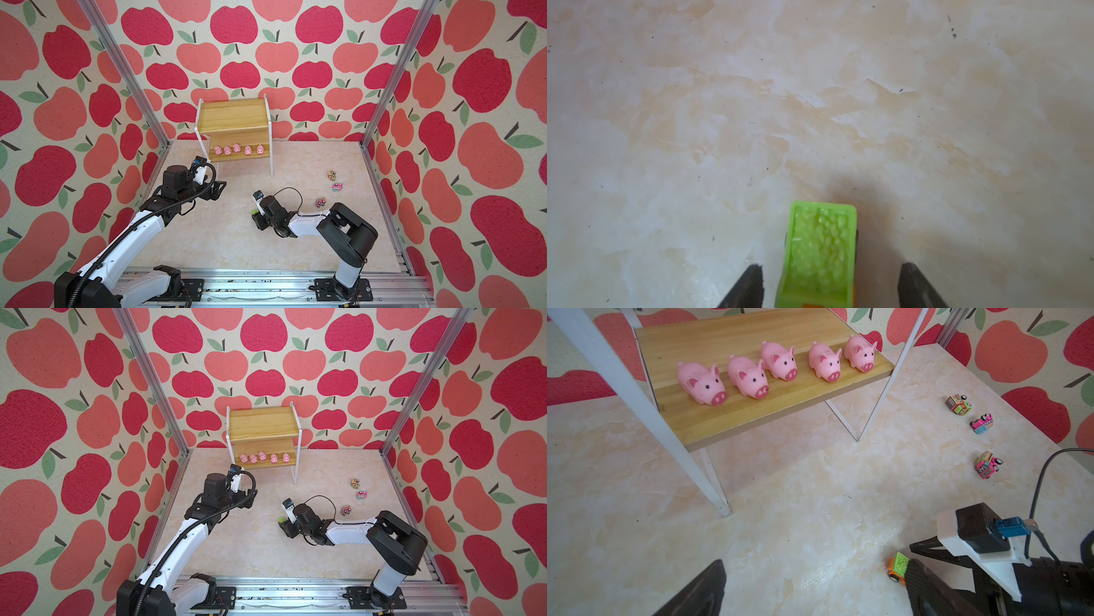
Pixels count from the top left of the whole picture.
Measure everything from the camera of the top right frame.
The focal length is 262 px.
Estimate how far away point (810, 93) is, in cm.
14.5
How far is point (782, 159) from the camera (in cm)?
13.5
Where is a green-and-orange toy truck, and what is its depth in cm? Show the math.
Pixel: (820, 261)
Endpoints: (782, 269), (854, 277)
Size in pixels = √((854 − 782)² + (277 − 269)²) = 72 px
Real size ≈ 2.5 cm
Depth = focal length × real size ÷ size in pixels = 262 × 2.5 ÷ 72 = 9.1 cm
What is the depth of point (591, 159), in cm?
15.3
